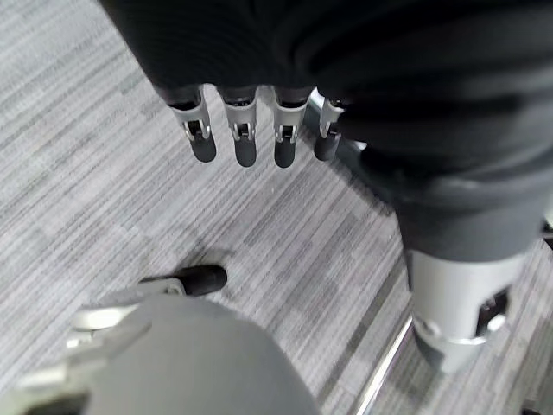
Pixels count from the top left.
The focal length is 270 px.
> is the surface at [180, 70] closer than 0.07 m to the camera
no
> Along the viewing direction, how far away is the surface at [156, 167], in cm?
61.9 cm
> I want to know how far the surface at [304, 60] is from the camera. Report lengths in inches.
2.6 in
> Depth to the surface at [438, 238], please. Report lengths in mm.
66 mm
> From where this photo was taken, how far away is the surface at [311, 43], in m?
0.060 m
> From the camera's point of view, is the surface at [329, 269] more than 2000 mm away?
no
